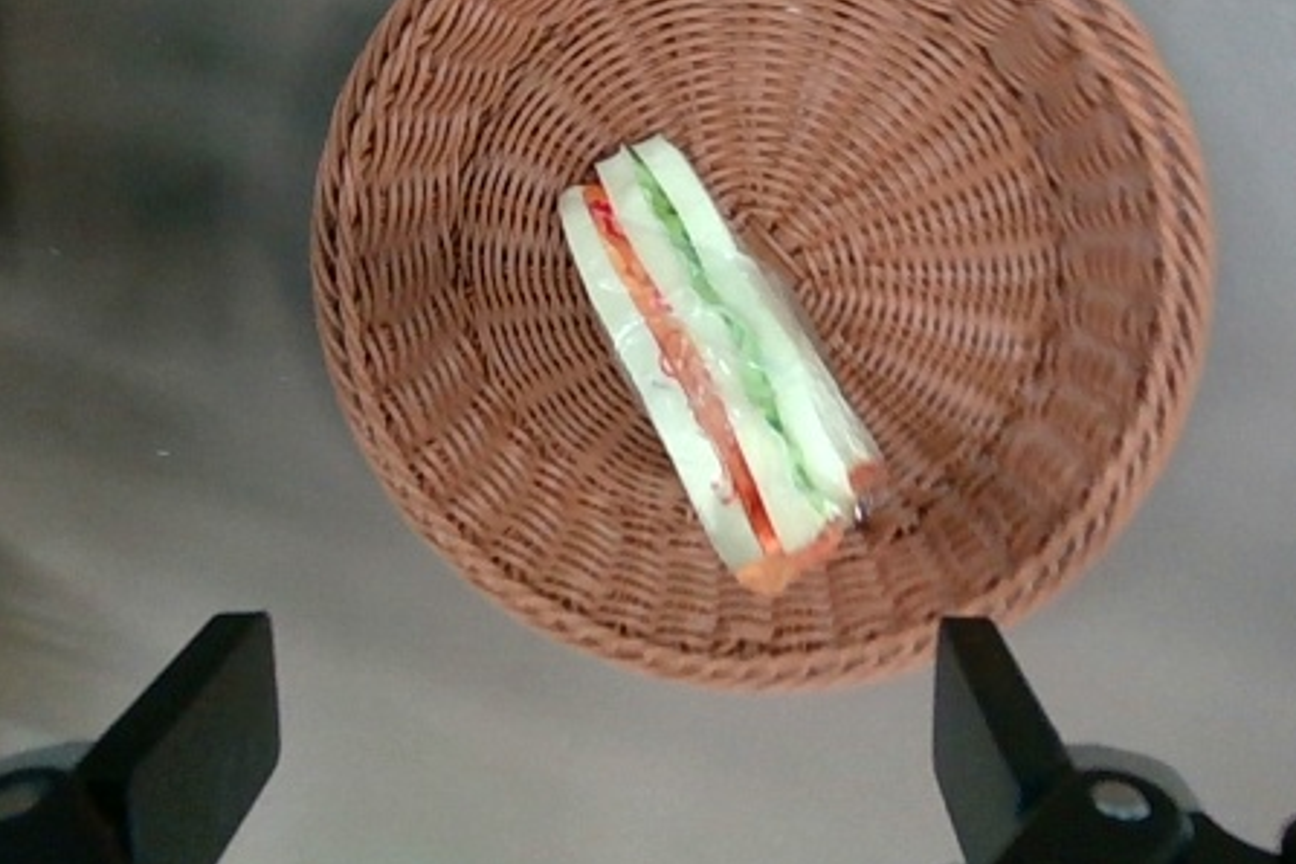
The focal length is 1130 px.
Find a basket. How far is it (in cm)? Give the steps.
Location: (981, 53)
Endpoints: (321, 321), (1208, 194)
Size in the image = sqrt((1208 - 321)**2 + (321 - 194)**2) = 896 px
Real size ~ 28.9 cm
Depth = focal length * real size / size in the image = 1130 * 28.9 / 896 = 36.4 cm
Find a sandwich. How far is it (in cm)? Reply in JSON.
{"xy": [720, 369], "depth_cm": 33.4}
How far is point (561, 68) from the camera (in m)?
0.395
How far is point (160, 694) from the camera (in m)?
0.124
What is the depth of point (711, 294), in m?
0.350
